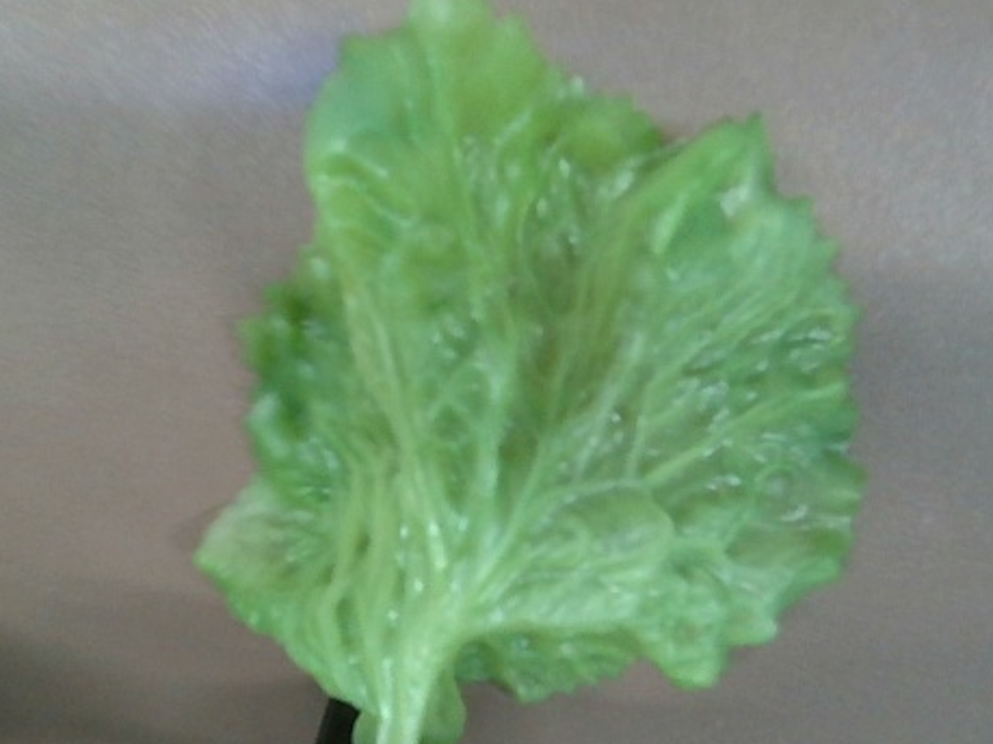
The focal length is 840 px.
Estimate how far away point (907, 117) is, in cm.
12.5
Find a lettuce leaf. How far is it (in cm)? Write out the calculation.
Position in the image: (552, 416)
Endpoints: (229, 600), (771, 170)
Size in the image = √((771 − 229)² + (600 − 170)²) = 692 px
Actual size ≈ 10.7 cm
Depth = focal length × actual size ÷ size in the image = 840 × 10.7 ÷ 692 = 13.0 cm
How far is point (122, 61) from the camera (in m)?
0.129
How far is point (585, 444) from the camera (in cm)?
12.1
